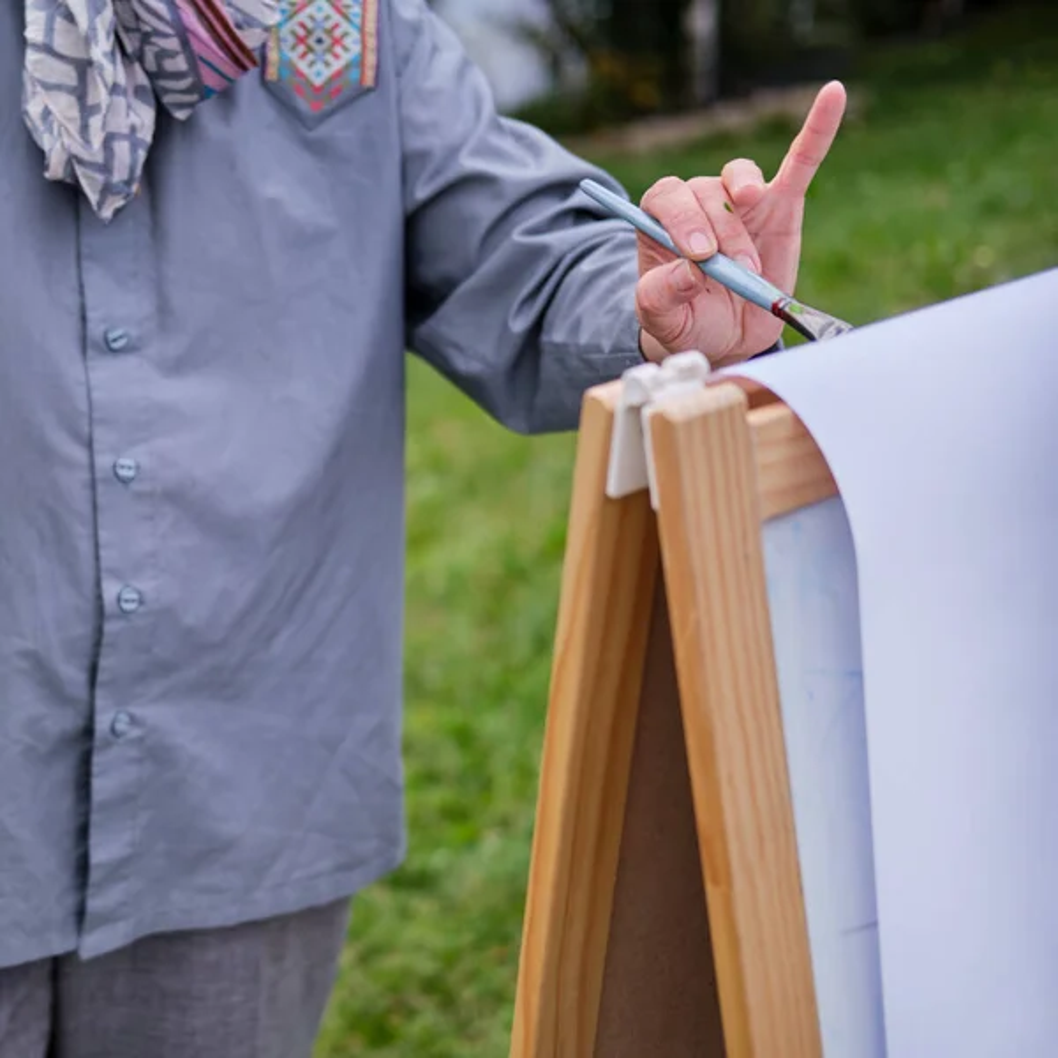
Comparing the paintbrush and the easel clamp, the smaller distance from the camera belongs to the easel clamp.
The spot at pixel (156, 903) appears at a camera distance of 1.8 m.
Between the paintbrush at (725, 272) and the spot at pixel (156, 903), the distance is 0.6 m.
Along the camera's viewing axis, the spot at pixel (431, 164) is 1.8 m out.
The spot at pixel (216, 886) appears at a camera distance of 1.8 m.
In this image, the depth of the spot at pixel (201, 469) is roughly 1.7 m.
